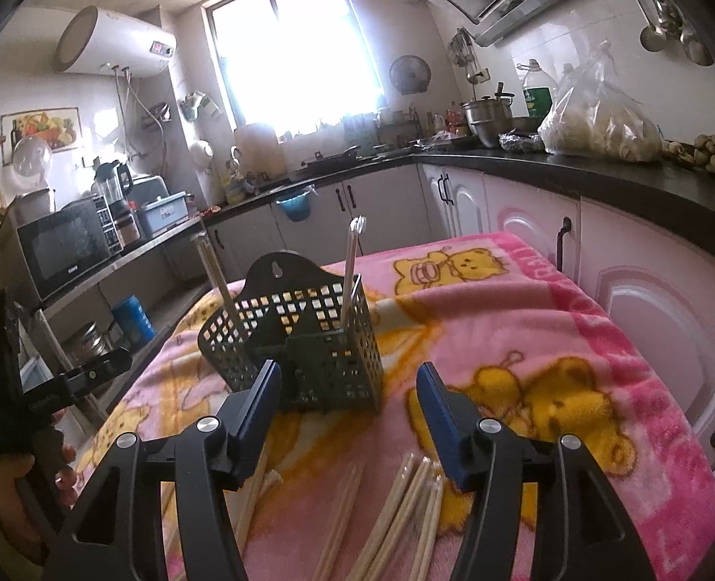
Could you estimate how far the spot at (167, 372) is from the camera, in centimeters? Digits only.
43.4
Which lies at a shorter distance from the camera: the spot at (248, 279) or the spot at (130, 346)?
spot at (248, 279)
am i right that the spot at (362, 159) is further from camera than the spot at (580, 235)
yes
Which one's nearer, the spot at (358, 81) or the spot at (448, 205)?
spot at (448, 205)
